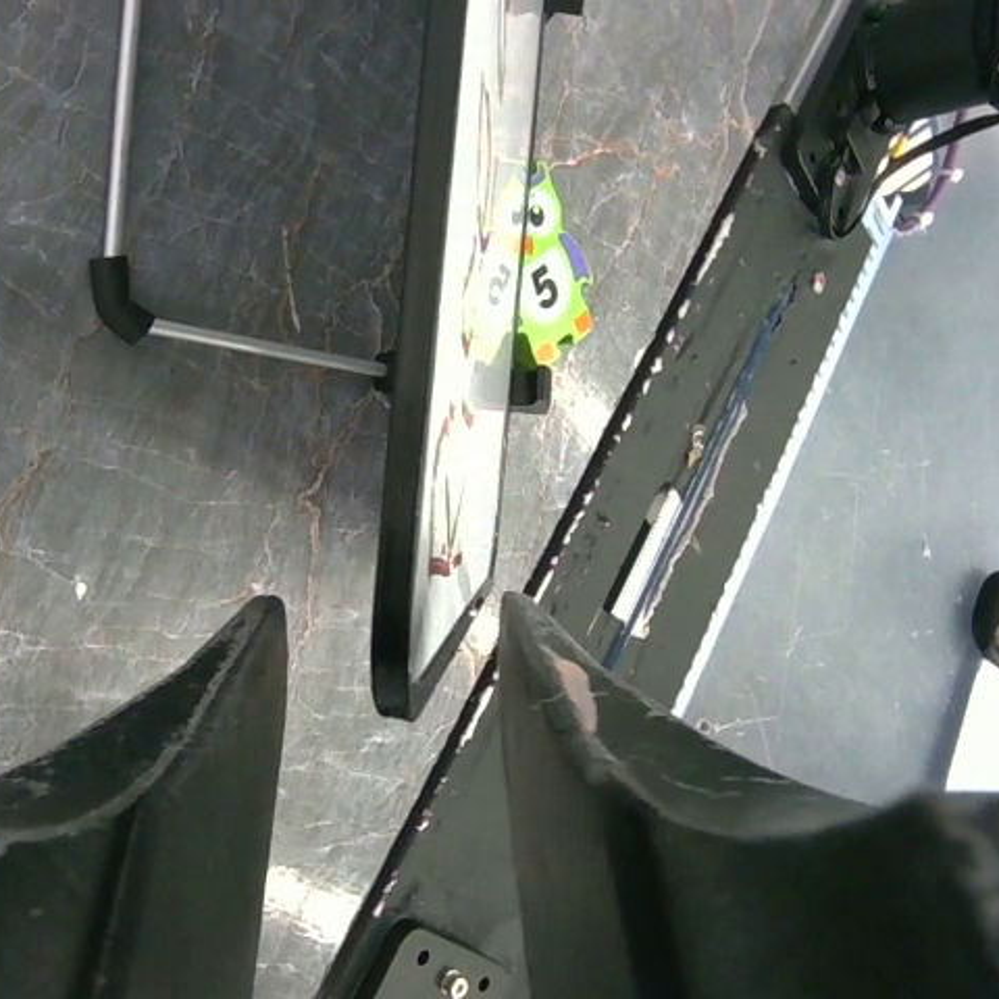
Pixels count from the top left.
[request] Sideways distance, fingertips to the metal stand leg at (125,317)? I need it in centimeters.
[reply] 7.8 centimeters to the left
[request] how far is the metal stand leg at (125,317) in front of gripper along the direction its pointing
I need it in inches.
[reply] 5.1 inches
